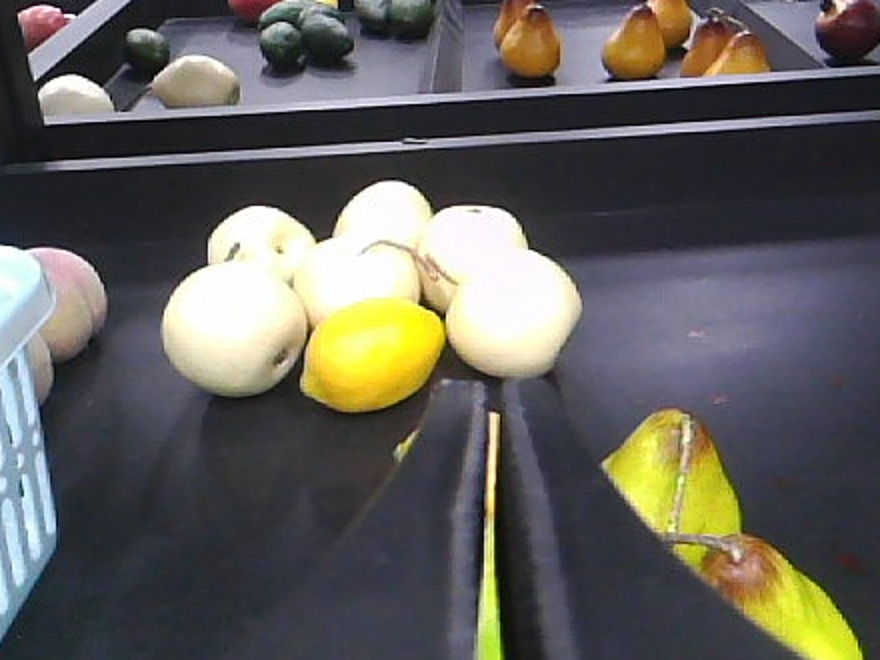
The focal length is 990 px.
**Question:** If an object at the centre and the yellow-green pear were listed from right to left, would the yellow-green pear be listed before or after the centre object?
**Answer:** before

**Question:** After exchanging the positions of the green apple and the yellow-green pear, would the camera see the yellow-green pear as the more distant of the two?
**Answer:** yes

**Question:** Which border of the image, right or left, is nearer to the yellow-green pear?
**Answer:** right

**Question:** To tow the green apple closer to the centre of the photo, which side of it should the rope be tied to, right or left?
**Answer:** right

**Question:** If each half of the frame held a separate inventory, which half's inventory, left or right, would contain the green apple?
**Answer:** left

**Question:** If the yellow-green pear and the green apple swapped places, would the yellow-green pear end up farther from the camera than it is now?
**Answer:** yes

